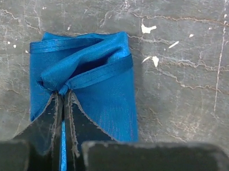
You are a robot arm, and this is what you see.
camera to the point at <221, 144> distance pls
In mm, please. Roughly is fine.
~191 mm.

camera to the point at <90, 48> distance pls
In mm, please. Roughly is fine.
~159 mm.

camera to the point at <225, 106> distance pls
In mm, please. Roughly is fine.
~188 mm.

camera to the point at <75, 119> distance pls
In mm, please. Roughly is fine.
~98 mm.

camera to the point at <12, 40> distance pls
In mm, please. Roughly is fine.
~212 mm.

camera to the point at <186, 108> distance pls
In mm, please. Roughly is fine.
~193 mm.

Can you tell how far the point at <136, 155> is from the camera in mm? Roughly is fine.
~35 mm.

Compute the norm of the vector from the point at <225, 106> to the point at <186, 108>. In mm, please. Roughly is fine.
~25 mm.

